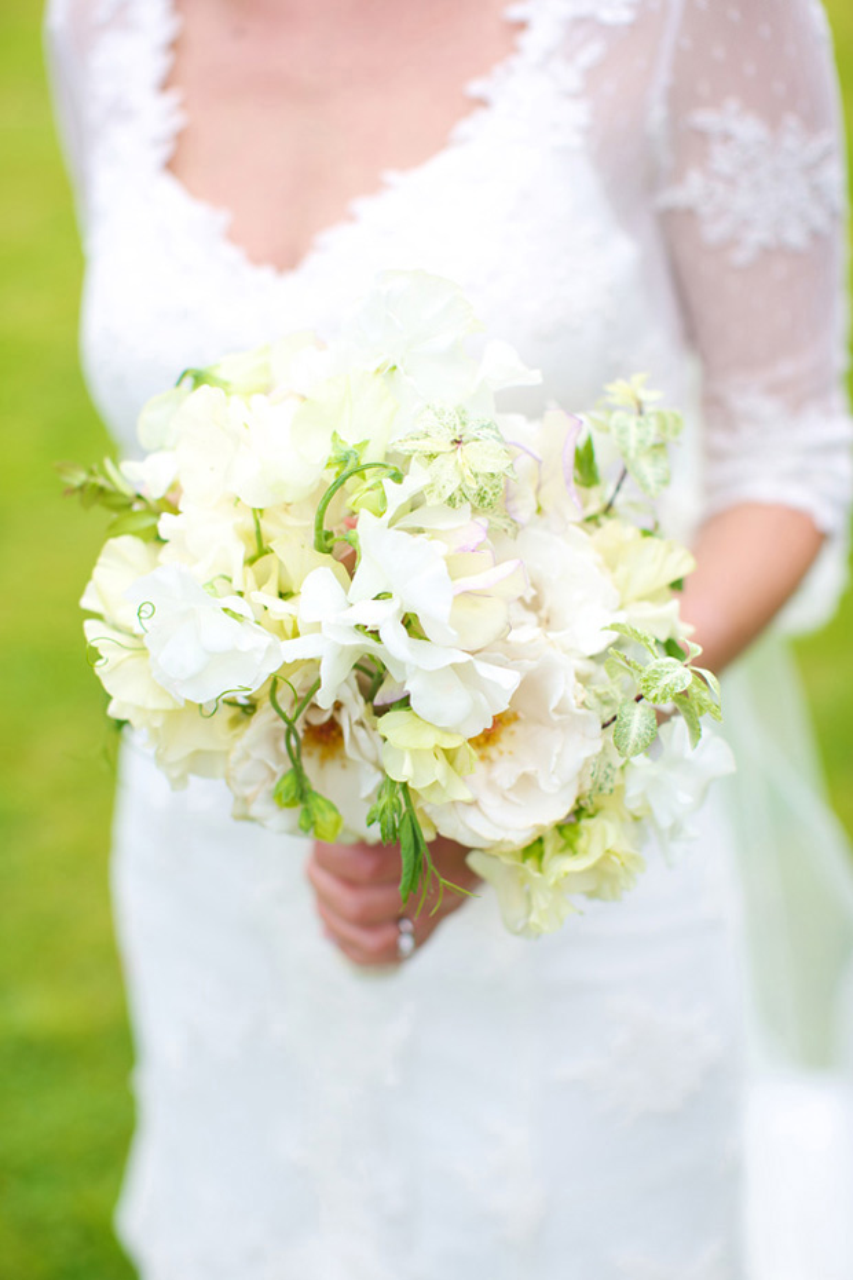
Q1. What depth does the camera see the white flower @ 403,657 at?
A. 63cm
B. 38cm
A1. A

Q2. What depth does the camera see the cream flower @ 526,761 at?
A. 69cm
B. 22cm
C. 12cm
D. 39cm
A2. A

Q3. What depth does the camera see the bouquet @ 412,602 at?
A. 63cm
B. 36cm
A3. A

